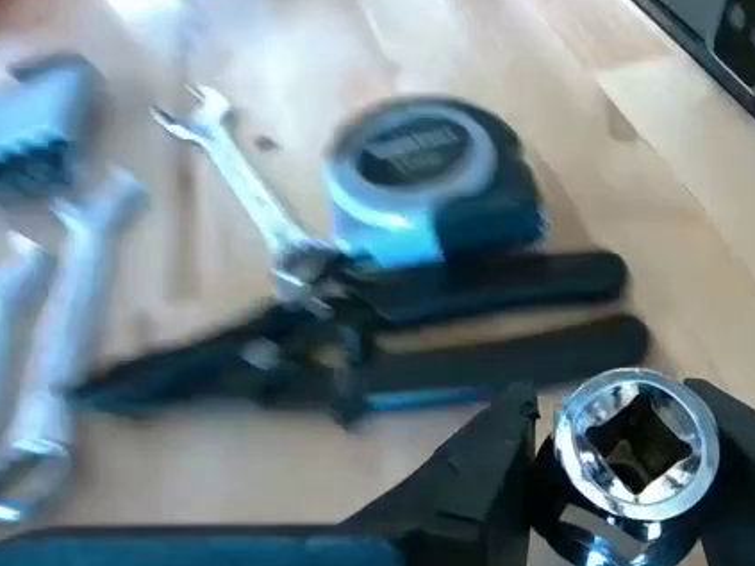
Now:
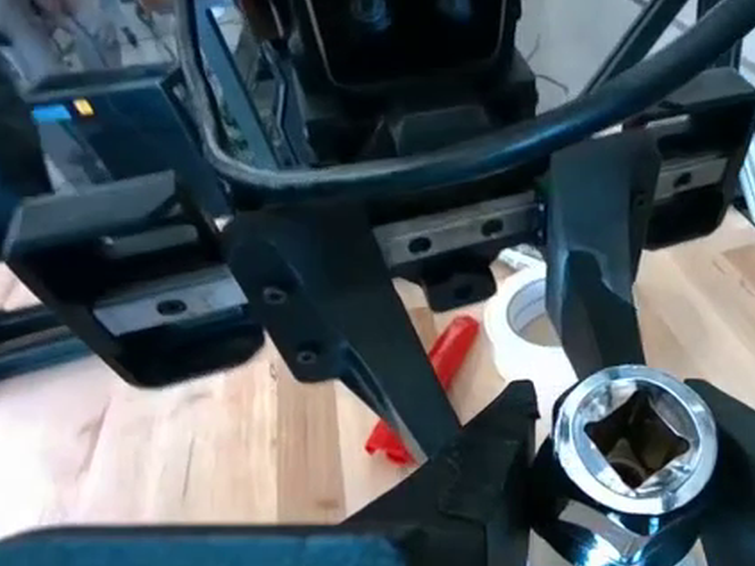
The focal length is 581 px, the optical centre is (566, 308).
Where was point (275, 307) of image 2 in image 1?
out of view
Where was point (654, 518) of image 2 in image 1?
moved
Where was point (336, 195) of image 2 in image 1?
moved
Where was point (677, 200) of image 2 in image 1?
out of view
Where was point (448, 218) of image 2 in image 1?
out of view
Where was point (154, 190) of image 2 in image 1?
out of view
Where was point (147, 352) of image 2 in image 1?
moved
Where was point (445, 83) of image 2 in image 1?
out of view
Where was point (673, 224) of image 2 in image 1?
out of view
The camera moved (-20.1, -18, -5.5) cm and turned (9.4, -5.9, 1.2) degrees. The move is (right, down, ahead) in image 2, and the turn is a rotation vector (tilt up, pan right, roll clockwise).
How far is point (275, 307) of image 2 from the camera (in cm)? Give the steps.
Same point in image 1: out of view, so can't triangulate
Estimated depth ~ 13.1 cm
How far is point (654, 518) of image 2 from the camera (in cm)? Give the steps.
Same point in image 1: it moved, so can't triangulate
Estimated depth ~ 7.1 cm
